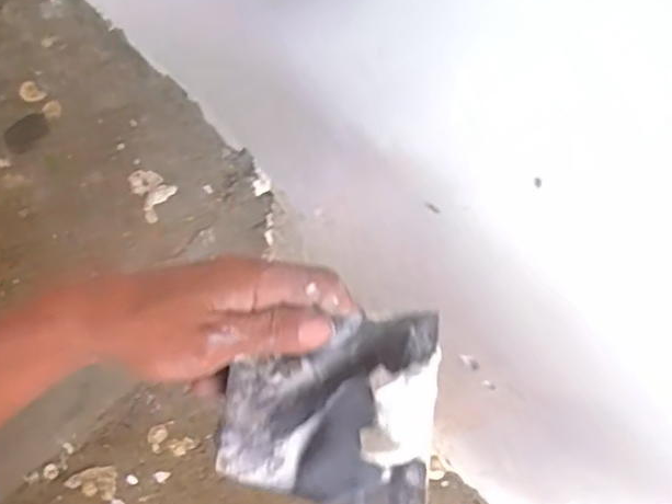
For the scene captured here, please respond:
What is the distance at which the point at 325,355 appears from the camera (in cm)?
33.3

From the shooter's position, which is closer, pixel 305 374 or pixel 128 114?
pixel 305 374

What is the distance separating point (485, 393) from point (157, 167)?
0.33 metres

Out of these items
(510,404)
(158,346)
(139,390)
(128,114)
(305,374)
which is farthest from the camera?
(139,390)

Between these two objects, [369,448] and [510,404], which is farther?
[510,404]

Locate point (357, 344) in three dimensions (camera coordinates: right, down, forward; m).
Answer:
(0.010, 0.045, 0.332)

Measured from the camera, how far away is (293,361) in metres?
0.33

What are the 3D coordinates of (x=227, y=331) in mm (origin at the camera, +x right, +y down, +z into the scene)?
(-49, 36, 305)

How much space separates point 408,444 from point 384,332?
53 millimetres

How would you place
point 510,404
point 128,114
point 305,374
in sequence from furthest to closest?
point 128,114
point 510,404
point 305,374

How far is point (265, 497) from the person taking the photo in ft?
2.16

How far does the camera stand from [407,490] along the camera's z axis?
0.31 meters

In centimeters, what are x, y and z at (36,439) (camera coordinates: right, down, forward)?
(-28.3, 17.8, 60.6)

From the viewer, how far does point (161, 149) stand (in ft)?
1.95

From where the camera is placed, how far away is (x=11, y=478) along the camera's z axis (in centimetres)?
61.0

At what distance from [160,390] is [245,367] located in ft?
1.25

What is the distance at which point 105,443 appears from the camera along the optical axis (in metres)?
0.66

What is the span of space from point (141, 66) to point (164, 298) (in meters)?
0.39

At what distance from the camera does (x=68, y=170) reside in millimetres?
580

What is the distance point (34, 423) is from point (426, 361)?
43.4 cm

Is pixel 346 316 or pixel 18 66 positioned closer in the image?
pixel 346 316

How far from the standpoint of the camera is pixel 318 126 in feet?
3.05

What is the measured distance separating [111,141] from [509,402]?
15.57 inches
